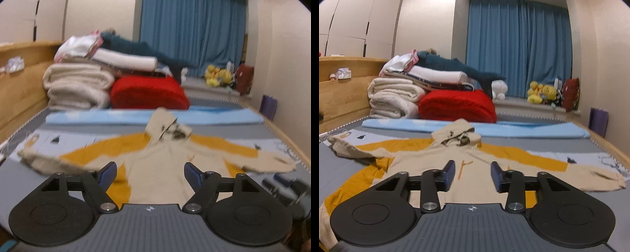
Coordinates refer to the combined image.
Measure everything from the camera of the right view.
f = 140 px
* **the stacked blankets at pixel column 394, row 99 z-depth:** 1.017 meters
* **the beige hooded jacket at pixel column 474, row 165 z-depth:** 0.559 meters
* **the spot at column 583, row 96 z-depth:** 1.215 meters
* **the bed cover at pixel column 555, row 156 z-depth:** 0.636 meters
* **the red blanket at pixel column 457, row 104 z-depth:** 0.972 meters
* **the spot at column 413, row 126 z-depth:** 0.932 meters
